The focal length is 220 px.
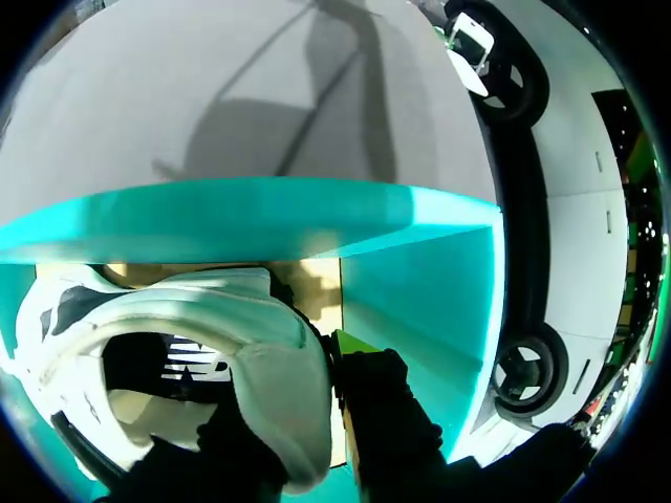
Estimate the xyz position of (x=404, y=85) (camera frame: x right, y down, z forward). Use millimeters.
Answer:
(101, -216, 219)

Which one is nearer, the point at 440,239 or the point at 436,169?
the point at 440,239

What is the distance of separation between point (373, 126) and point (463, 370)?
223mm

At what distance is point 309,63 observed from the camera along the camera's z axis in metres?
0.180

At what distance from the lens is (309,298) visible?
0.176 metres

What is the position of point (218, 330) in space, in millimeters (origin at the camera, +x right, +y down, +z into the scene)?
(-37, 28, 66)

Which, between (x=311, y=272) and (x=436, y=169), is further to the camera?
(x=436, y=169)

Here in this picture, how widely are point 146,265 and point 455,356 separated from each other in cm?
20.3

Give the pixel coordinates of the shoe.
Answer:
(240, 314)

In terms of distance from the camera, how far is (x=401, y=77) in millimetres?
219

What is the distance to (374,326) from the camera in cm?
13.5

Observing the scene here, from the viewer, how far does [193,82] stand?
0.467 ft

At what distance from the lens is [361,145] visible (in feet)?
0.644

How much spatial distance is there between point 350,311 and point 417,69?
0.348m

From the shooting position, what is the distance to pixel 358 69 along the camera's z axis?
198mm

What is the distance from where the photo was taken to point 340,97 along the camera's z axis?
19.0cm

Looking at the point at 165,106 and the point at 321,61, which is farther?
the point at 321,61

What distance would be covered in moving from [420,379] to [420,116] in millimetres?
278
